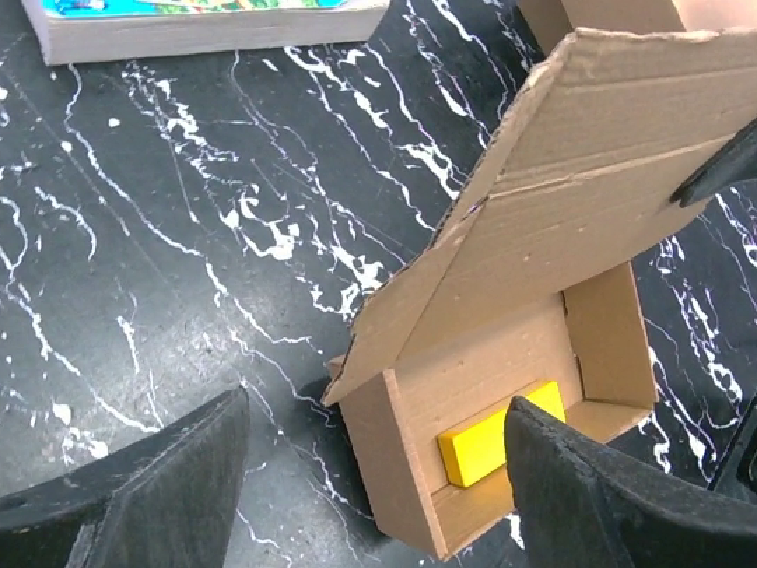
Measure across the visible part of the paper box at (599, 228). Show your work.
True size ~ 23.8 cm
Endpoints: (382, 531), (742, 29)
Size in the image = sqrt((742 - 382)**2 + (531 - 29)**2) = 618 px
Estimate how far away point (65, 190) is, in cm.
25.4
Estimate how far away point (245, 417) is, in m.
0.150
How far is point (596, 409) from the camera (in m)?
0.346
